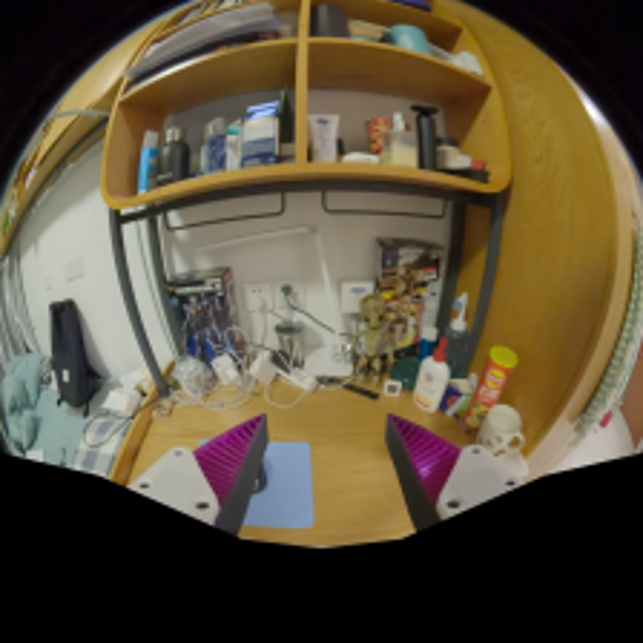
A string stretched from pixel [529, 377] to pixel [259, 162] would measure 67.8 centimetres.
Pixel [259, 162] is at a depth of 34.9 centimetres.
The scene depth at pixel [188, 185] is 32.7 centimetres.
Given pixel [521, 262] and pixel [357, 363], the farther one from the lens is pixel [357, 363].
Measured point to point, pixel [521, 262] and pixel [188, 185] are 67.1 centimetres apart.
Pixel [411, 179] lies at roughly 38.1 centimetres from the camera.
